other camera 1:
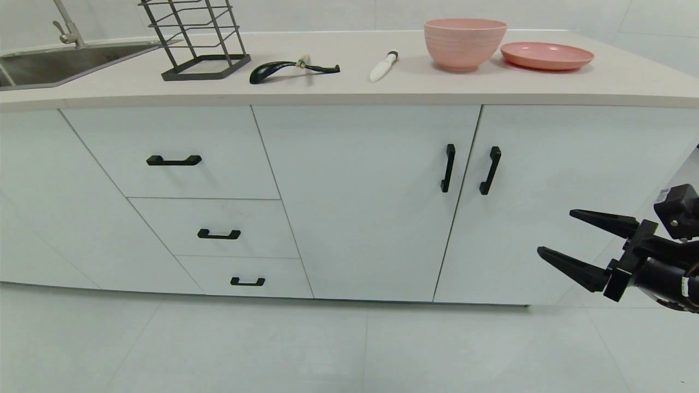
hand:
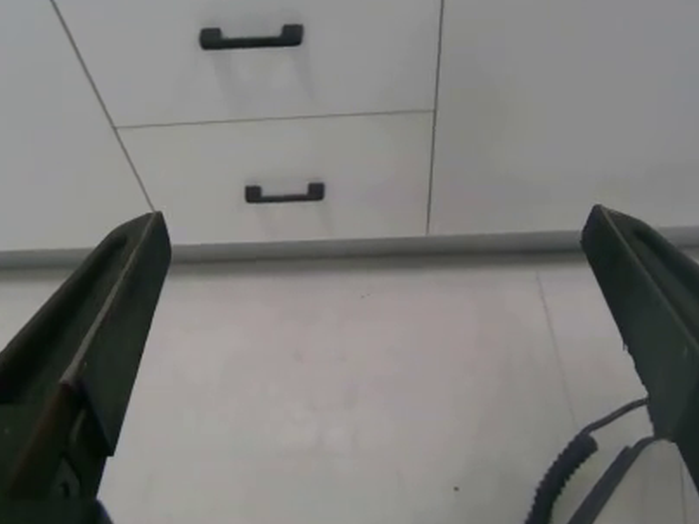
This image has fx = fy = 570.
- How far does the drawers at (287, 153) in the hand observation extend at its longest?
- I make the drawers at (287, 153) in the hand observation about 14.6in.
